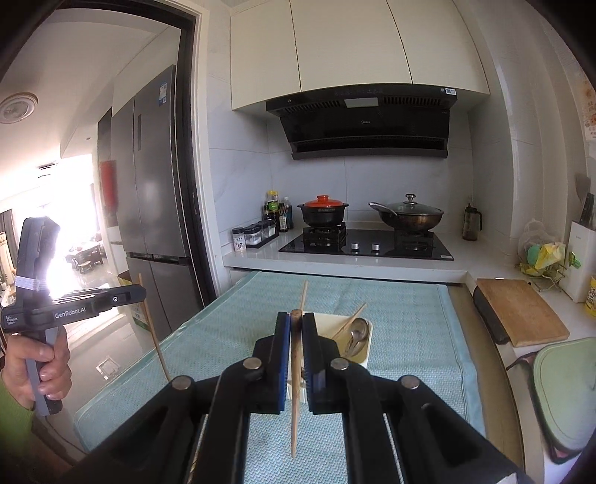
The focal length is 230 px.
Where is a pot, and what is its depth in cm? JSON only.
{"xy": [323, 212], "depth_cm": 104.0}
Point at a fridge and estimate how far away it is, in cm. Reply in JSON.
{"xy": [149, 216], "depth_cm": 110.2}
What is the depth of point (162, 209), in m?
1.032
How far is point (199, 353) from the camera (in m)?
0.504
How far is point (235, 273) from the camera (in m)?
1.050
